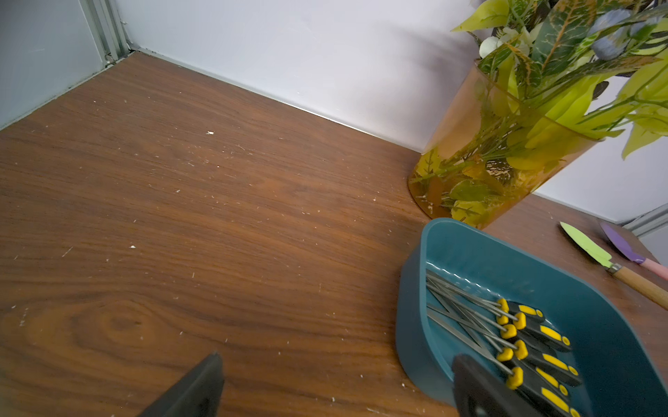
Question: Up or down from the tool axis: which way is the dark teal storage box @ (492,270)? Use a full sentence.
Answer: To aim directly at the dark teal storage box @ (492,270), the end effector must shift, in its own frame, down.

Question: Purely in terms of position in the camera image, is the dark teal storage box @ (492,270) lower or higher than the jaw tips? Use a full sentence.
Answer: In the camera image, the dark teal storage box @ (492,270) appears higher than the jaw tips.

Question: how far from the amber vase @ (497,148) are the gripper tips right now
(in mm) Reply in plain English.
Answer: Straight-line range from the fingertips to the amber vase @ (497,148): 300 millimeters.

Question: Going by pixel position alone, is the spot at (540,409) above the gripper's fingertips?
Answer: No.

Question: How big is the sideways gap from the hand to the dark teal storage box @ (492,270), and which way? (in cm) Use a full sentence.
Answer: The off-center distance of the dark teal storage box @ (492,270) from the gripper centerline is 18.9 centimeters right.

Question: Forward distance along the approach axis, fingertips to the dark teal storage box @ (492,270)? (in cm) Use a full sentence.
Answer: The gripper's remaining advance to be level with the dark teal storage box @ (492,270) is 16.5 centimeters.

